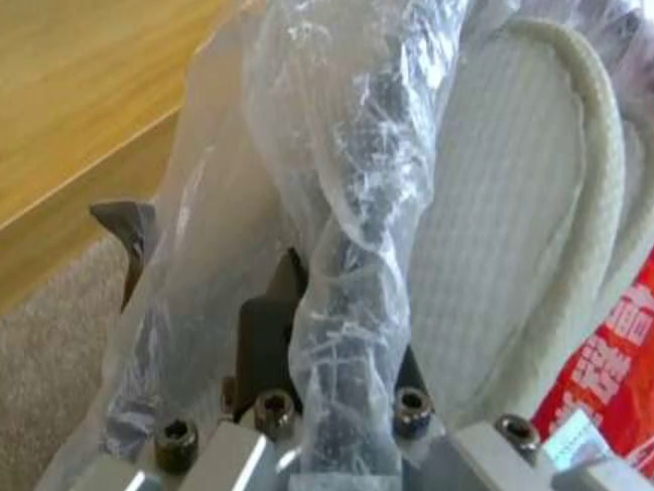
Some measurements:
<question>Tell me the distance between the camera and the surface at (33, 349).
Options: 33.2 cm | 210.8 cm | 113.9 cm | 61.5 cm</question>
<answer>33.2 cm</answer>
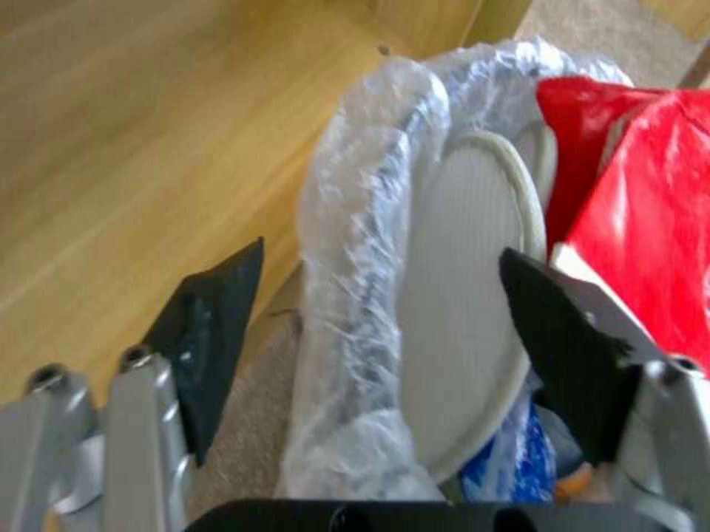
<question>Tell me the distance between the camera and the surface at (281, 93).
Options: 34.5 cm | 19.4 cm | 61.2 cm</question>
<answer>34.5 cm</answer>
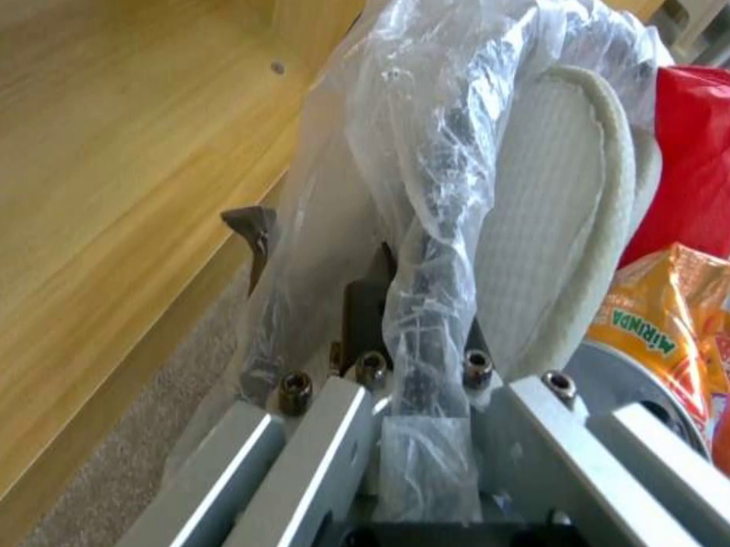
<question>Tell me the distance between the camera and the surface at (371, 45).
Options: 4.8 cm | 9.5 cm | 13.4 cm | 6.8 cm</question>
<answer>13.4 cm</answer>
